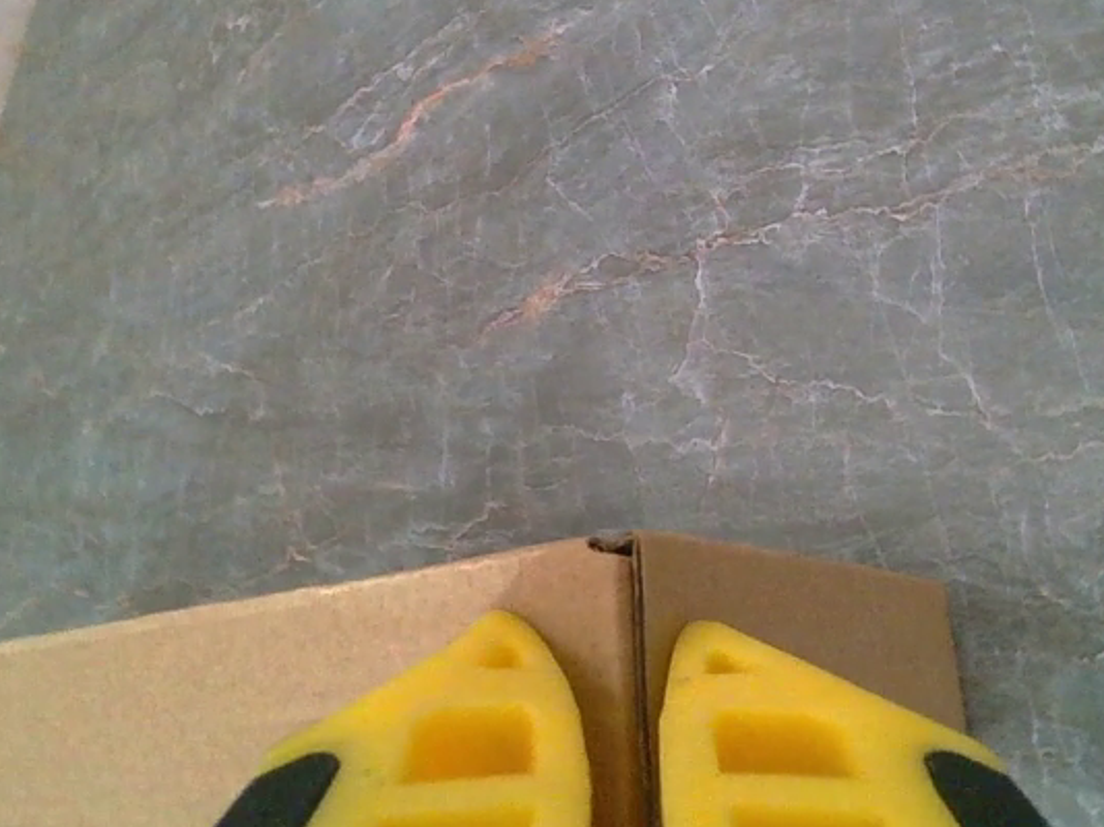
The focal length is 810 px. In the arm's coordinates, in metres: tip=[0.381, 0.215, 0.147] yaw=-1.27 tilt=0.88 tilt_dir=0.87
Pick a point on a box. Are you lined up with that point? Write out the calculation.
Box: pixel (110, 741)
Going straight down, the gripper lands at: (914, 610)
Gap right in the picture ≈ -0.100 m
Gap up in the picture ≈ -0.019 m
Picture right, in the arm's axes = (cos(yaw), sin(yaw)) = (cos(-1.27), sin(-1.27)) = (0.296, -0.955)
Picture up, in the arm's axes = (-sin(yaw), cos(yaw)) = (0.955, 0.296)
Move = gap right * picture right + gap up * picture up = -0.100 * (0.296, -0.955) + (-0.019) * (0.955, 0.296) = (-0.048, 0.090) m
Goal = tip + move = (0.381, 0.215) + (-0.048, 0.090) = (0.333, 0.305) m
Length of the move = sqrt((-0.048)^2 + 0.090^2) = 0.102 m
Lined up (within 0.02 m)? 0.102 >= 0.02, so no
